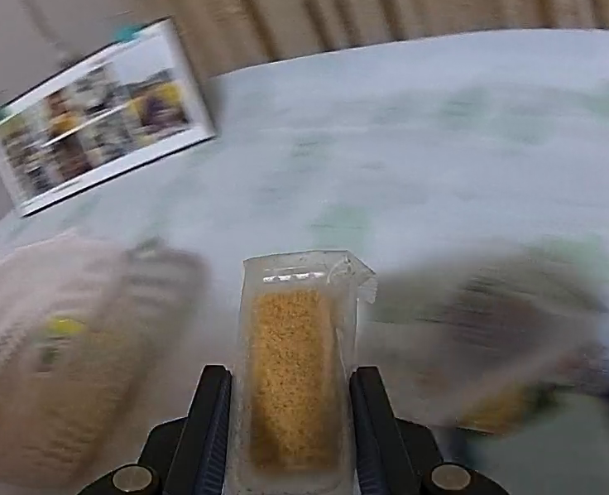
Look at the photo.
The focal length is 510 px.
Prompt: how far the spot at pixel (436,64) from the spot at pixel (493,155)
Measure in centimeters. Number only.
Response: 14.4

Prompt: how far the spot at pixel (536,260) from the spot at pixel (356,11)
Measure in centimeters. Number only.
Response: 77.3

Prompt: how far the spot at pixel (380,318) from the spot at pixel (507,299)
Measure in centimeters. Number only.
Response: 7.8

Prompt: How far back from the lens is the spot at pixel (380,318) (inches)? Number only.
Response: 10.3

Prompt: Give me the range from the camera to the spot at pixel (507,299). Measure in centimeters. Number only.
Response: 20.0

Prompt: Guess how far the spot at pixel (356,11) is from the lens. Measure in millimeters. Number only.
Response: 877

